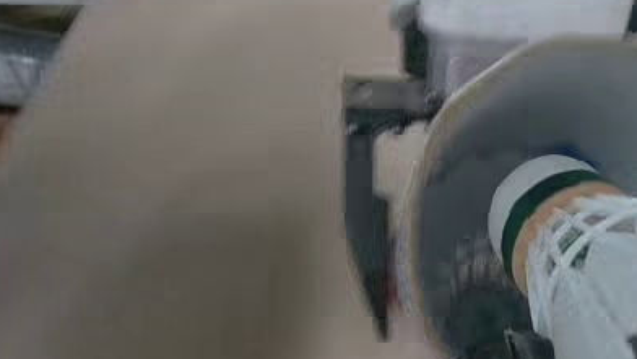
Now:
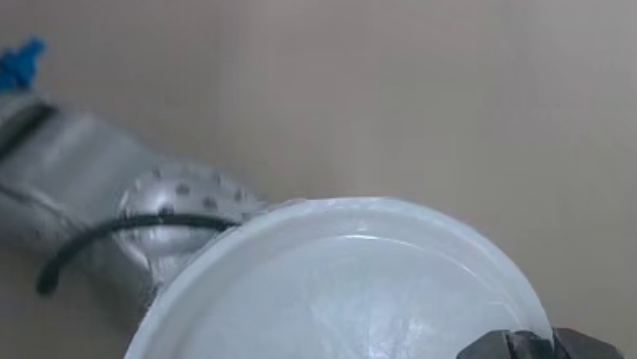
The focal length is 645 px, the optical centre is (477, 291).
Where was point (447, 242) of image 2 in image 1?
moved
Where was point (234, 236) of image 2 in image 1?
moved
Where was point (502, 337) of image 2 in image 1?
on the gripper
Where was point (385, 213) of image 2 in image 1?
moved
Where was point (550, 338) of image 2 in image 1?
on the gripper
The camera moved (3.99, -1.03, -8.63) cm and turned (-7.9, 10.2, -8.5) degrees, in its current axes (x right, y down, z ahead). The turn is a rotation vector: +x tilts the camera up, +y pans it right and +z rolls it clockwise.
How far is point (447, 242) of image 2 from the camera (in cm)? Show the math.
Same point in image 1: it moved, so can't triangulate
Depth by eye ≈ 10.4 cm
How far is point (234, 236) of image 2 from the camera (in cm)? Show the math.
Same point in image 1: it moved, so can't triangulate
Depth by eye ≈ 10.1 cm
